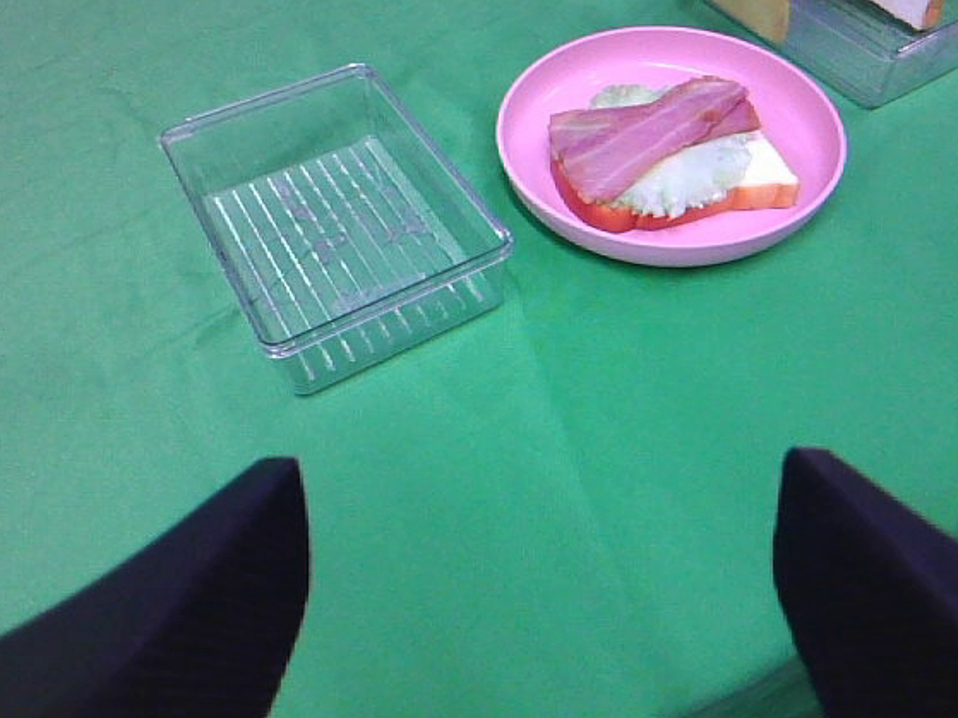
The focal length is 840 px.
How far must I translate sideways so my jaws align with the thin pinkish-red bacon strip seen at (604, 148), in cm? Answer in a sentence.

The left/right gap between the gripper fingers and the thin pinkish-red bacon strip seen at (604, 148) measures 4.5 cm right.

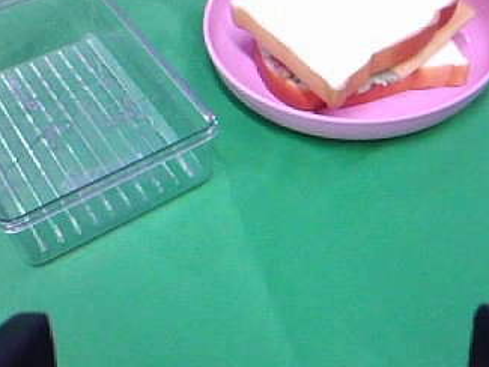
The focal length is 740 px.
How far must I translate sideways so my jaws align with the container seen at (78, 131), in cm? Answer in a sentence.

The left/right gap between the gripper fingers and the container seen at (78, 131) measures 11.4 cm left.

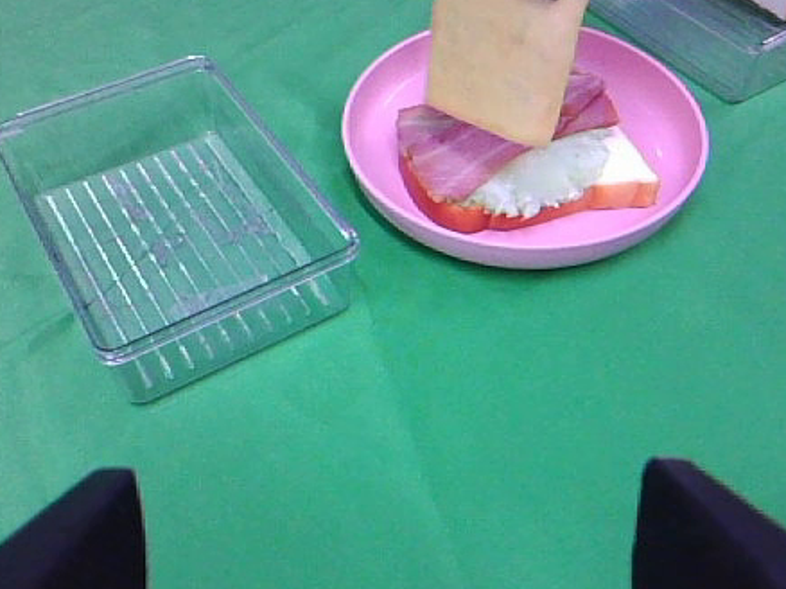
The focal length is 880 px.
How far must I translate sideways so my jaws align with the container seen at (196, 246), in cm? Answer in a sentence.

The left/right gap between the gripper fingers and the container seen at (196, 246) measures 10.1 cm left.

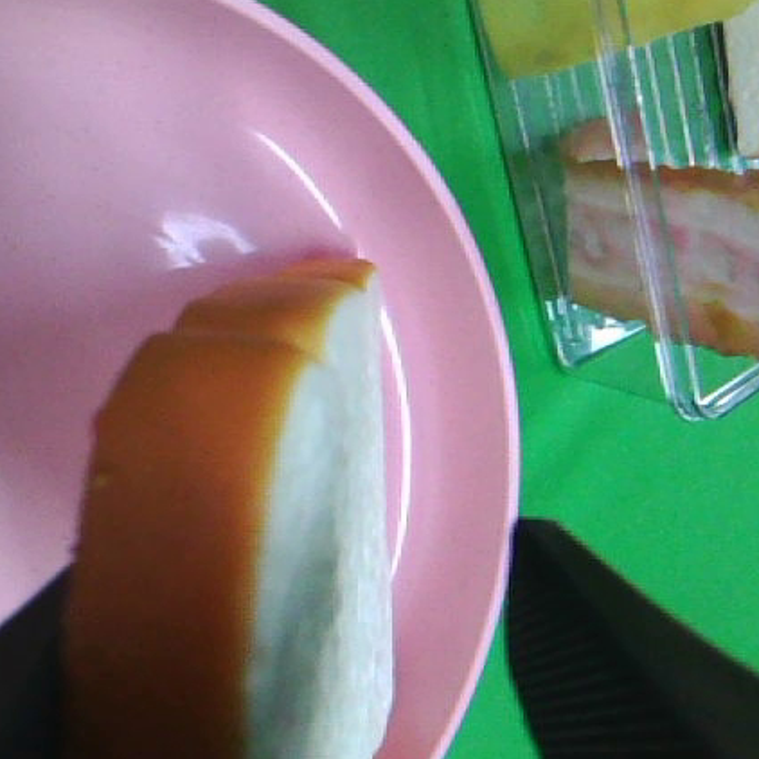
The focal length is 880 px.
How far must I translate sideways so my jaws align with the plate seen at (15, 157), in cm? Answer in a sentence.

The left/right gap between the gripper fingers and the plate seen at (15, 157) measures 5.7 cm left.

